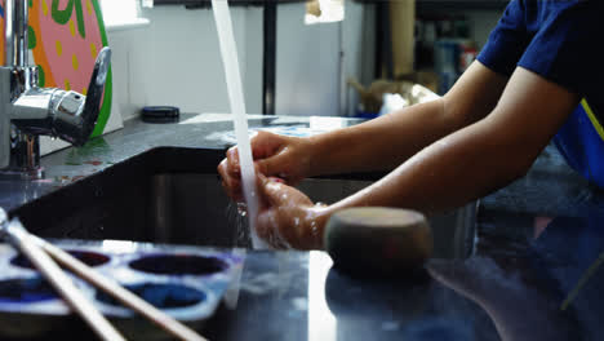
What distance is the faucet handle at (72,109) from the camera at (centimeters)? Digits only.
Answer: 102.8
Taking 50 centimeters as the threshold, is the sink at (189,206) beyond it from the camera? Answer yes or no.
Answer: yes
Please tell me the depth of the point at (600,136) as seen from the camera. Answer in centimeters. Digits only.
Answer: 114.2
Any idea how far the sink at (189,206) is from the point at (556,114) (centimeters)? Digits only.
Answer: 50.2
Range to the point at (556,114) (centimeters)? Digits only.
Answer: 95.6
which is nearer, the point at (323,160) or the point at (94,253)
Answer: point at (94,253)
